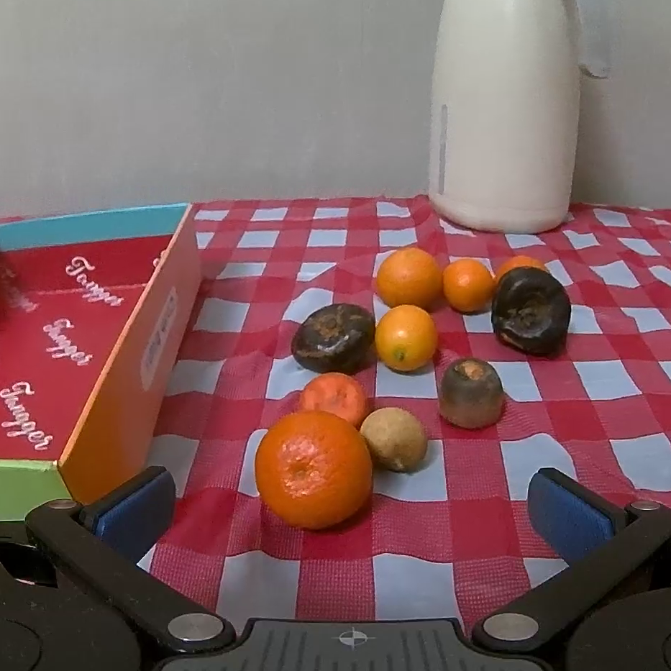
Operator: If the tall cream thermos jug were laid flat and centered on top of the large orange near 311,460, would it overhang the edges?
Robot: yes
Operator: If an opening were sized for the large orange near 311,460 but the tall cream thermos jug needed to pass through, would it be too narrow or too wide?
Robot: too narrow
Operator: If the left and right halves of the photo were swapped, would the tall cream thermos jug end up in the left half?
Robot: yes
Operator: If you pan a magnifier upward starting at the photo's bottom edge, which of the tall cream thermos jug or the tan round fruit near 391,431 does it pass over first?
Robot: the tan round fruit
Operator: If x increases rightward in the image, is the image x of the tall cream thermos jug minus the image x of the tan round fruit near 391,431 positive or negative?
Robot: positive
Operator: If you ran a tape measure from the lens to each object, which of the large orange near 311,460 or the tall cream thermos jug would give the smaller reading?
Robot: the large orange
